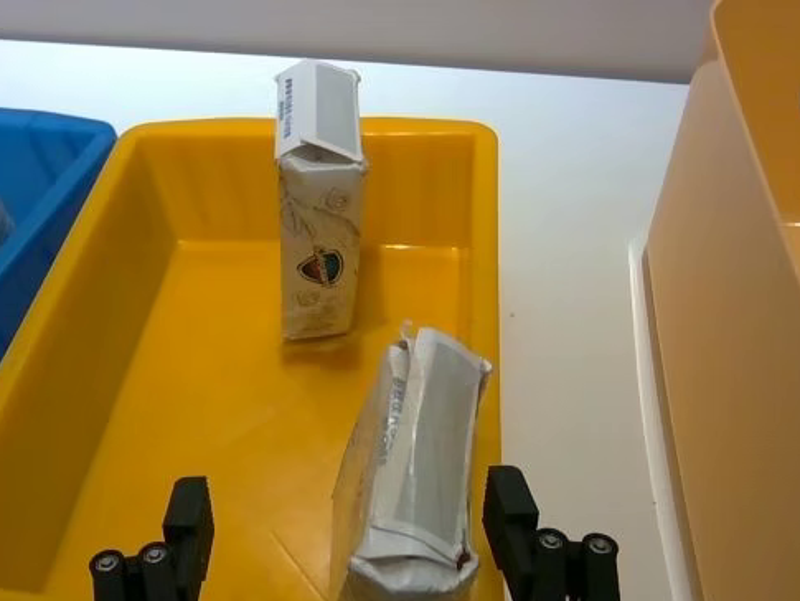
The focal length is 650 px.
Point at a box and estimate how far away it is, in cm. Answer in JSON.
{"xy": [317, 116], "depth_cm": 23.6}
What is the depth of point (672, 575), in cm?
24.4
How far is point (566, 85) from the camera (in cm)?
42.1
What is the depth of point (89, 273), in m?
0.276
